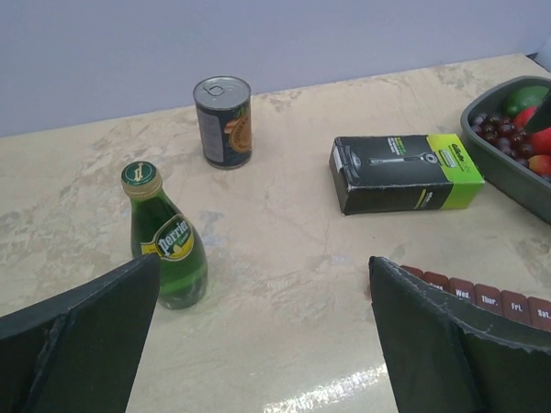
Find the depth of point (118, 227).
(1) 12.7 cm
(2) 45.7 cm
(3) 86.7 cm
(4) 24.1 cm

(2) 45.7 cm

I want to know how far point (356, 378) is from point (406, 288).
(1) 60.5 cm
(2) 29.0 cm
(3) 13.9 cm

(2) 29.0 cm

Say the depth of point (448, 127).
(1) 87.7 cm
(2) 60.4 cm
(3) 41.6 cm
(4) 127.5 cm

(2) 60.4 cm

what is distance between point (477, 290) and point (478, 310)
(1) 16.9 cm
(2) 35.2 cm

(2) 35.2 cm

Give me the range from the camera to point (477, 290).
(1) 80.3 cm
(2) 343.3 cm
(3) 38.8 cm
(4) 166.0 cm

(3) 38.8 cm

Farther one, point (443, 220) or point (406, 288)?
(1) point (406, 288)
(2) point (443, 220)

(2) point (443, 220)

